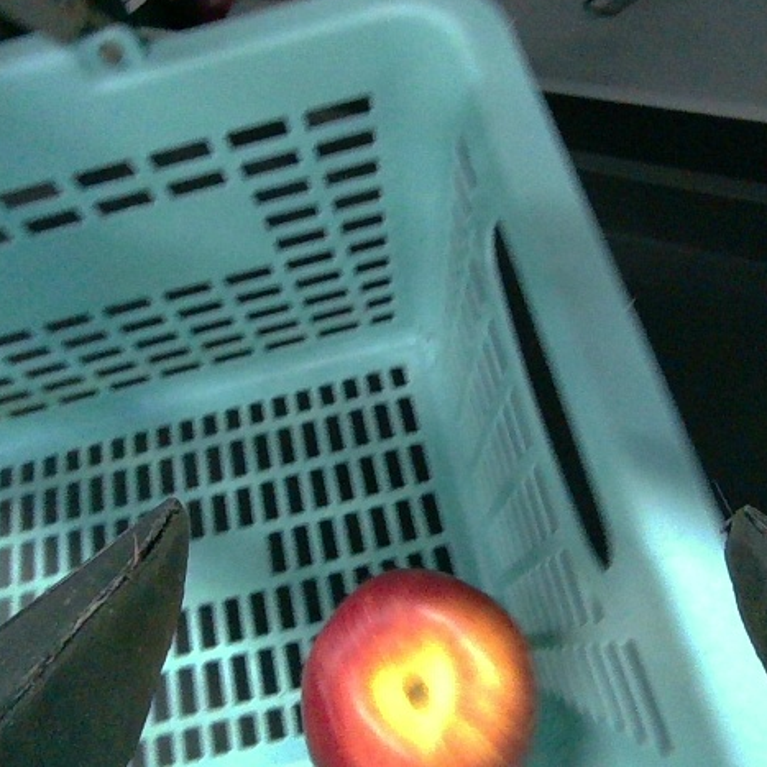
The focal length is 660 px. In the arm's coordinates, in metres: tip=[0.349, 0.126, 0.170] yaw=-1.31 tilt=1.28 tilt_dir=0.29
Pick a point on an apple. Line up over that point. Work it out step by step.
Apple: at (419, 677)
Going straight down, the gripper lands at: (461, 753)
Gap right in the picture ≈ -0.012 m
Gap up in the picture ≈ 0.021 m
Picture right, in the arm's axes = (cos(yaw), sin(yaw)) = (cos(-1.31), sin(-1.31)) = (0.258, -0.966)
Picture up, in the arm's axes = (-sin(yaw), cos(yaw)) = (0.966, 0.258)
Move = gap right * picture right + gap up * picture up = -0.012 * (0.258, -0.966) + 0.021 * (0.966, 0.258) = (0.017, 0.017) m
New position = tip + move = (0.349, 0.126) + (0.017, 0.017) = (0.366, 0.143) m
Length of the move = sqrt(0.017^2 + 0.017^2) = 0.024 m
Lined up already (within 0.02 m)? 0.024 >= 0.02, so no
